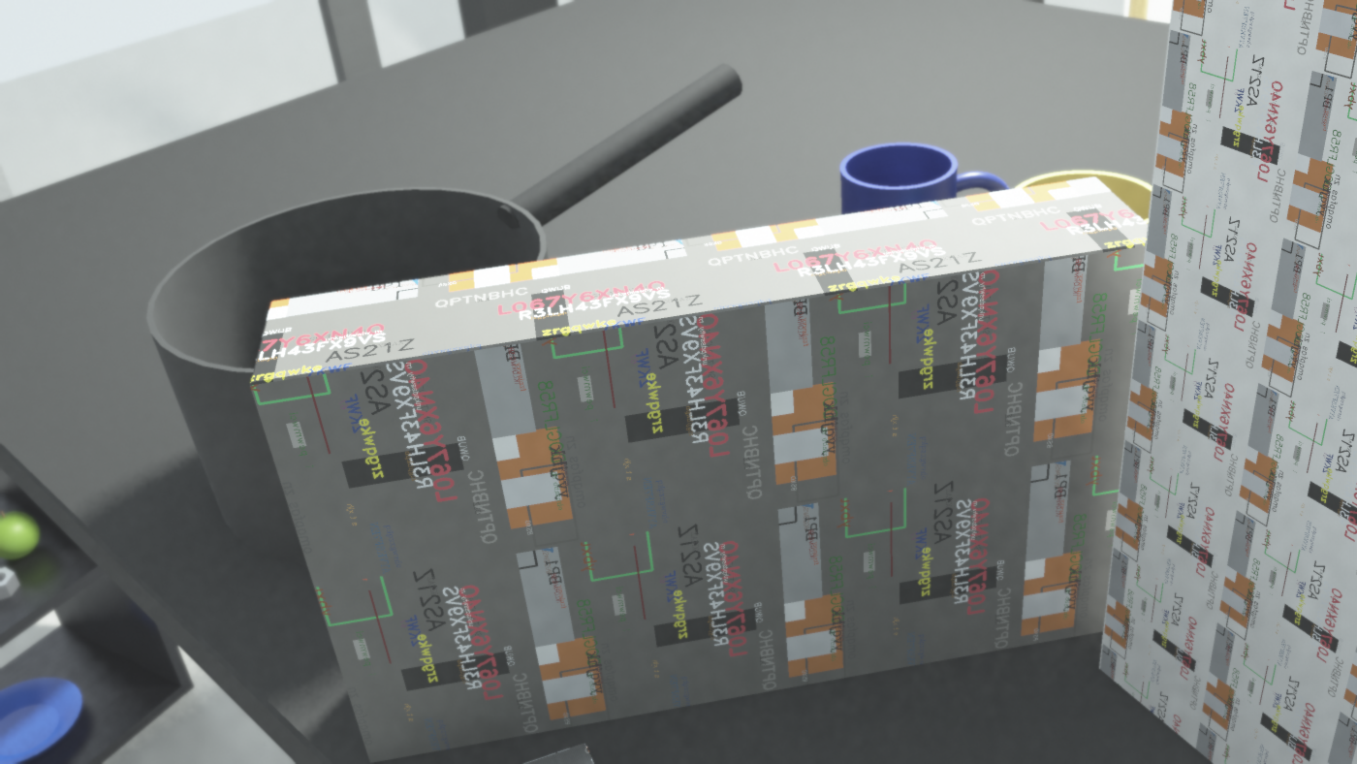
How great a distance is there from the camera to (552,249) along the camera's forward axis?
0.916 metres

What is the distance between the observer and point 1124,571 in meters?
0.495

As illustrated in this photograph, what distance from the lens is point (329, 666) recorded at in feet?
1.890

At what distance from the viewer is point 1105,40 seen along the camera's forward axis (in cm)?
117.9

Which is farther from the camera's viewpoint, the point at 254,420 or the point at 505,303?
the point at 254,420

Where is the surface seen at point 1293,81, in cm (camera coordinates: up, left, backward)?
(8.3, -17.0, -35.7)

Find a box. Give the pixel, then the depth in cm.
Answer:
(709, 461), 47.2 cm

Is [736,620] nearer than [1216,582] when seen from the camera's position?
No

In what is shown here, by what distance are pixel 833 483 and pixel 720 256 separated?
3.75 inches

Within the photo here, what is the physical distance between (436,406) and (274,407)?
0.053m

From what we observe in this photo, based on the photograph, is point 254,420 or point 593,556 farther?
point 254,420

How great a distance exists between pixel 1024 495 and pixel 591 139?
2.202 ft

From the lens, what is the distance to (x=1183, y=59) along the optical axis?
0.389 m

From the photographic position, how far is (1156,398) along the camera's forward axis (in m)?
0.448

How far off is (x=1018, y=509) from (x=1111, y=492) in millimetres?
38

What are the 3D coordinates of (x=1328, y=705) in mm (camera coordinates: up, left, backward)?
(-106, -213, -423)

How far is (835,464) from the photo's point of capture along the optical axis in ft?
1.580

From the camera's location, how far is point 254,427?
23.33 inches
